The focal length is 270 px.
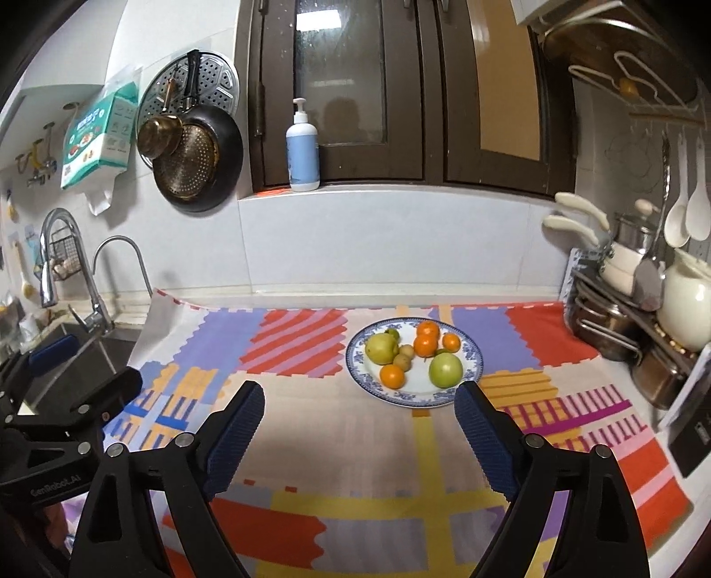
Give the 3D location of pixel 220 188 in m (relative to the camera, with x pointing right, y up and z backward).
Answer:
(-0.261, 0.220, -0.431)

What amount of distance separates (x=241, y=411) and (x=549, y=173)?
0.700 m

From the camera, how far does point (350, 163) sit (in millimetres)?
496

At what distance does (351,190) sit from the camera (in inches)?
18.14

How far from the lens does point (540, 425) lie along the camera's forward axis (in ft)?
0.928

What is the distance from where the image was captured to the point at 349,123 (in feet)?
1.532

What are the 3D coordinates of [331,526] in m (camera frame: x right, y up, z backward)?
(-0.027, -0.212, -0.200)

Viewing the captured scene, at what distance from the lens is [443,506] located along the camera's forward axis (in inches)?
8.37

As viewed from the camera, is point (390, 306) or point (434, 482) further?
point (390, 306)

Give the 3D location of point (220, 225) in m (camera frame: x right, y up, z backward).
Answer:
(-0.286, 0.166, -0.493)

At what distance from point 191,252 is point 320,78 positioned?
46.9cm

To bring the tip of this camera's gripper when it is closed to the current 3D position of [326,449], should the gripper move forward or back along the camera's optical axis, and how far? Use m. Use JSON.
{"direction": "forward", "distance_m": 0.157}

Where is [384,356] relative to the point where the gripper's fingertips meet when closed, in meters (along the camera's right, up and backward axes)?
(0.035, -0.037, -0.267)

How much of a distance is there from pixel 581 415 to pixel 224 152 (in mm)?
722

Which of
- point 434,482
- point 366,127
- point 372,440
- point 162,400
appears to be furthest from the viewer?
point 366,127

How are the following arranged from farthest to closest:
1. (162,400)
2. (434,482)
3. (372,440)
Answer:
(162,400) > (372,440) > (434,482)

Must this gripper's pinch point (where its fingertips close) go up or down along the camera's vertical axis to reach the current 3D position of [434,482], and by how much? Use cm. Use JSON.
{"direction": "down", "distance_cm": 15.2}

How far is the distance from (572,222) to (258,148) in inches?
25.67

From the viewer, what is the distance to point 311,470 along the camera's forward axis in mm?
259

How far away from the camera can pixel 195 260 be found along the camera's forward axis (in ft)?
1.740

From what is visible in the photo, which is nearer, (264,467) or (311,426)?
(264,467)

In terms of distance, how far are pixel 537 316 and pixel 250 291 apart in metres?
0.633

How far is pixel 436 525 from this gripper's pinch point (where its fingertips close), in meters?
0.201

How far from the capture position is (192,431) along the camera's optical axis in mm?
290

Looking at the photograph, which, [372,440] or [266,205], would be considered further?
[266,205]

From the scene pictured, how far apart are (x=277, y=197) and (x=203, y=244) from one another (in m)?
0.202

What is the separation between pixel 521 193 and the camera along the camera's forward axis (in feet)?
1.629
